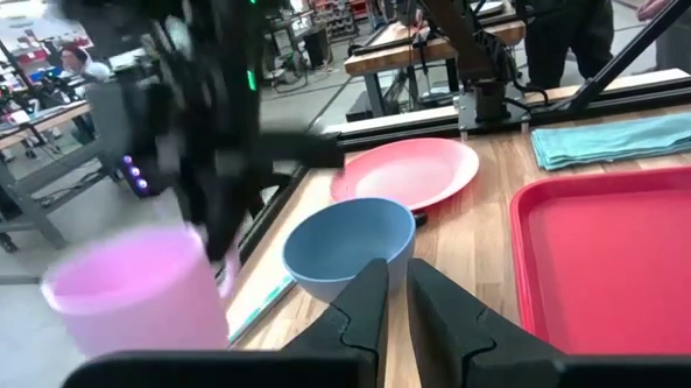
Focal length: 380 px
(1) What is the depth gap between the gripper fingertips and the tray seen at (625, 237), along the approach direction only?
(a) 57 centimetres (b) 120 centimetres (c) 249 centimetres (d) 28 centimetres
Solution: d
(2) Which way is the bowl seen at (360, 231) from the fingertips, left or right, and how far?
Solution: Left 2 centimetres
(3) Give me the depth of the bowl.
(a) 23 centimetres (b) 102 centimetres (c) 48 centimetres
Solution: c
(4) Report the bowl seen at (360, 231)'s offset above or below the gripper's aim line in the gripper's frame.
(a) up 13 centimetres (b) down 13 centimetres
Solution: b
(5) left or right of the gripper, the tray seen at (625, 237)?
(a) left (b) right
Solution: b
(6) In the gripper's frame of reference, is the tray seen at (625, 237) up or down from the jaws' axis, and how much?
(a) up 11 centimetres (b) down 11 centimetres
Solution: b
